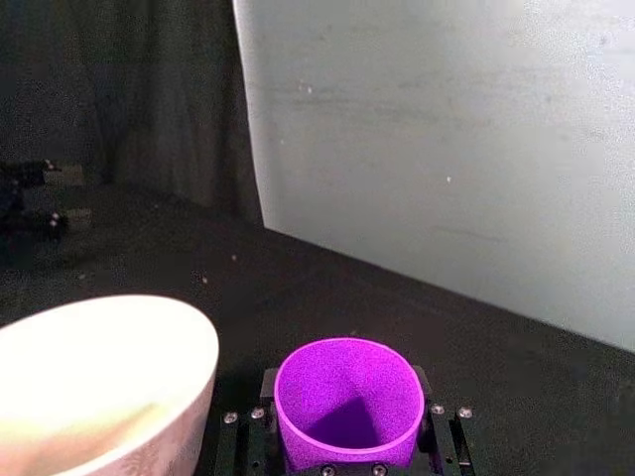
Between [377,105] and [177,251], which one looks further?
[377,105]

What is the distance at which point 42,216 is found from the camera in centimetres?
32.1

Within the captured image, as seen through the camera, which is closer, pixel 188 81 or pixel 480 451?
pixel 480 451

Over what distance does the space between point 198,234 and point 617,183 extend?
576mm

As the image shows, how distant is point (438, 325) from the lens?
0.35m

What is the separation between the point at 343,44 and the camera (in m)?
0.73

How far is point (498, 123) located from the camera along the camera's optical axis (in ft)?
1.96

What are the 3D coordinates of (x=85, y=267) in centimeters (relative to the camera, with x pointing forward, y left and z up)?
(46.1, 27.4, -3.4)

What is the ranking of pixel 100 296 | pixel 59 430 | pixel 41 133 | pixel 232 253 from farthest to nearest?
pixel 41 133, pixel 232 253, pixel 100 296, pixel 59 430

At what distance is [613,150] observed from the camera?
515mm

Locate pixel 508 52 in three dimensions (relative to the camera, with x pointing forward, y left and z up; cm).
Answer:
(56.0, -27.7, 27.0)

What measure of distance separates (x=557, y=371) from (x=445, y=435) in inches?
8.80

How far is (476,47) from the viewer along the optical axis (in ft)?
1.92

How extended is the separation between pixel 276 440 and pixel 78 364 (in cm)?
17.1

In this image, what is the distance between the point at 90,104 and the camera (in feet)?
2.50

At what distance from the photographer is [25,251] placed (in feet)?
1.63

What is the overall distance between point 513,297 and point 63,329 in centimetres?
65.4

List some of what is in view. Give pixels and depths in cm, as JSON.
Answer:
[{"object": "black drape", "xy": [130, 89], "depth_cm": 79.8}]
